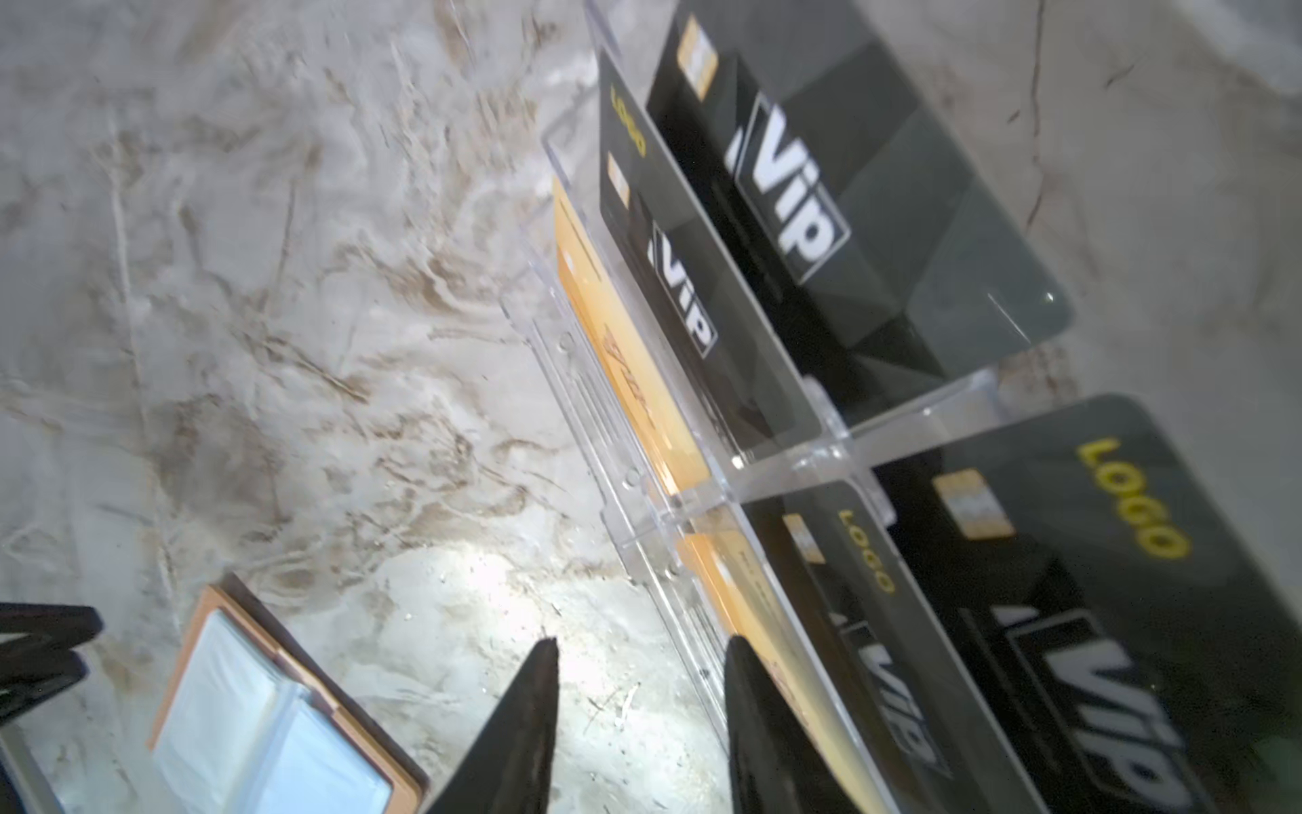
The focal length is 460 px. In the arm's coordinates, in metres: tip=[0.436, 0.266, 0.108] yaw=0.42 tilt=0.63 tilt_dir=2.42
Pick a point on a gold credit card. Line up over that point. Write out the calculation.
Gold credit card: pixel (648, 405)
Where the gripper would land: (705, 573)
Gap right in the picture ≈ -0.010 m
Gap up in the picture ≈ 0.055 m
Picture right, in the arm's axes = (cos(yaw), sin(yaw)) = (cos(0.42), sin(0.42)) = (0.913, 0.408)
Picture up, in the arm's axes = (-sin(yaw), cos(yaw)) = (-0.408, 0.913)
Move = gap right * picture right + gap up * picture up = -0.010 * (0.913, 0.408) + 0.055 * (-0.408, 0.913) = (-0.032, 0.046) m
Target = tip + move = (0.436, 0.266) + (-0.032, 0.046) = (0.404, 0.312) m
Distance to move = sqrt((-0.032)^2 + 0.046^2) = 0.056 m
Lined up to begin with (within 0.02 m)? 0.056 >= 0.02, so no
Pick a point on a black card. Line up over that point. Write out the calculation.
Black card: pixel (1123, 631)
Where the gripper would land: (705, 573)
Gap right in the picture ≈ 0.074 m
Gap up in the picture ≈ 0.018 m, ignoring height (the point only appears below the landing spot because of the viewpoint)
Picture right, in the arm's axes = (cos(yaw), sin(yaw)) = (cos(0.42), sin(0.42)) = (0.913, 0.408)
Picture up, in the arm's axes = (-sin(yaw), cos(yaw)) = (-0.408, 0.913)
Move = gap right * picture right + gap up * picture up = 0.074 * (0.913, 0.408) + 0.018 * (-0.408, 0.913) = (0.060, 0.047) m
Target = tip + move = (0.436, 0.266) + (0.060, 0.047) = (0.496, 0.313) m
Distance to move = sqrt(0.060^2 + 0.047^2) = 0.076 m
Lined up to begin with (within 0.02 m)? 0.076 >= 0.02, so no
